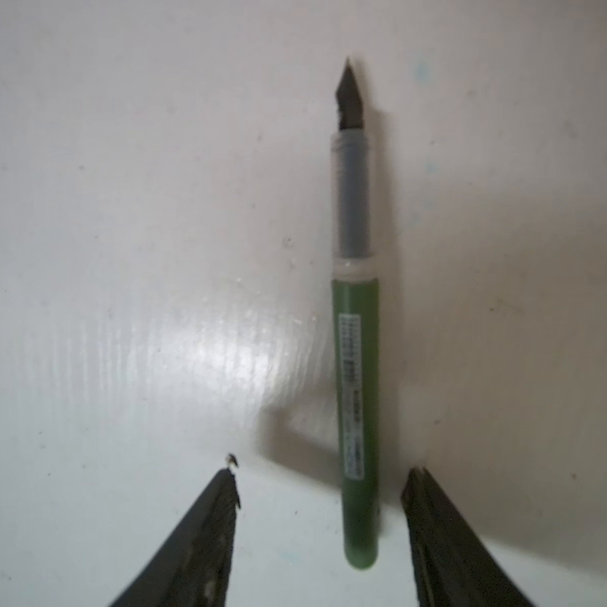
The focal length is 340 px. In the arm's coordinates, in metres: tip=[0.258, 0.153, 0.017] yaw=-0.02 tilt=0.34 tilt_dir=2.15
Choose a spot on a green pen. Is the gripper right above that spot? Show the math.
Green pen: at (355, 394)
Spot straight below the gripper: (323, 464)
Error right in the image ≈ 0.010 m
Error up in the image ≈ 0.027 m
Image right, in the arm's axes = (cos(yaw), sin(yaw)) = (cos(-0.02), sin(-0.02)) = (1.000, -0.020)
Image up, in the arm's axes = (-sin(yaw), cos(yaw)) = (0.020, 1.000)
Move = error right * image right + error up * image up = 0.010 * (1.000, -0.020) + 0.027 * (0.020, 1.000) = (0.011, 0.027) m
Goal = tip + move = (0.258, 0.153) + (0.011, 0.027) = (0.269, 0.180) m
Distance to move = sqrt(0.011^2 + 0.027^2) = 0.029 m
Lined up (within 0.02 m)? 0.029 >= 0.02, so no
